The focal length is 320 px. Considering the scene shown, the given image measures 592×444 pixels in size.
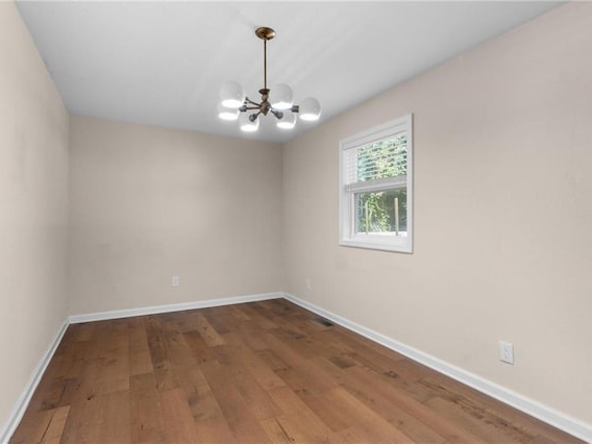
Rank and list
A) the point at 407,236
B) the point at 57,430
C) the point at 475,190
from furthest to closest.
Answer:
the point at 407,236
the point at 475,190
the point at 57,430

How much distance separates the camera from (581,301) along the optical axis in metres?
1.81

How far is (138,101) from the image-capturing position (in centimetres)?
328

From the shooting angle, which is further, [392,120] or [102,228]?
[102,228]

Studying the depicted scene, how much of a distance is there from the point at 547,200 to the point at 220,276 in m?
3.75

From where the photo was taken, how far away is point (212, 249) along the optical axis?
4490 mm

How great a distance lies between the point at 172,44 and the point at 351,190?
222cm

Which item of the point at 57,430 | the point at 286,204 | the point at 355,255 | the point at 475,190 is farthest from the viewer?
the point at 286,204

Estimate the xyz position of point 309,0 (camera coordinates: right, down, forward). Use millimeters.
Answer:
(73, -1255, 1834)

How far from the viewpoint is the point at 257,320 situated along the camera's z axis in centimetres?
381

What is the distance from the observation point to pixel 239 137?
4674mm

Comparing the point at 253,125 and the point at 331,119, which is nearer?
the point at 253,125

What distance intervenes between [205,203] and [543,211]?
369cm

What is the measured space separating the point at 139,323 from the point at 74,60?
270 cm

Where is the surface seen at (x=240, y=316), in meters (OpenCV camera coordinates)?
(-0.69, 1.17, 3.98)

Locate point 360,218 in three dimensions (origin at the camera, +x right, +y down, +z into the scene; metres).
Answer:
(0.72, -0.04, 3.67)

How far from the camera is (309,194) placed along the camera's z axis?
434 cm

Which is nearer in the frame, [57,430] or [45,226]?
[57,430]

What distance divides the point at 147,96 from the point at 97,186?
1.39m

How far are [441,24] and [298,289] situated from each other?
345 centimetres

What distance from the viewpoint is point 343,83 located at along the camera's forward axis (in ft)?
9.55

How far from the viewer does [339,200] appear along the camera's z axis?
374 cm

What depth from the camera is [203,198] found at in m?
4.43
